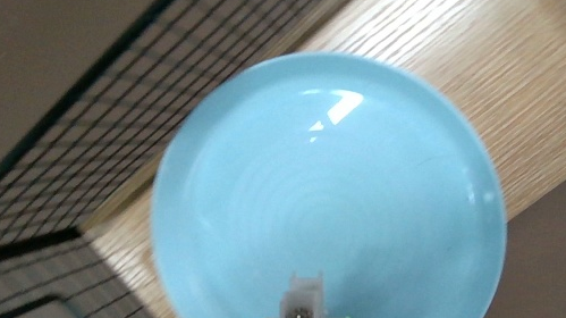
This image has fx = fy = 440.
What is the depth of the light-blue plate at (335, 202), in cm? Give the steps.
Physical span ≈ 17.9 cm
Opposite edges: (152, 195), (505, 243)
Span in pixels = √((505 − 152)² + (243 − 195)²) = 356 px
Distance = focal length × physical span / span in pixels = 440 × 17.9 / 356 = 22.1 cm
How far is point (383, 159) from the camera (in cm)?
22.1
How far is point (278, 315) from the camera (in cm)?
23.7
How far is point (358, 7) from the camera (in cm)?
22.0
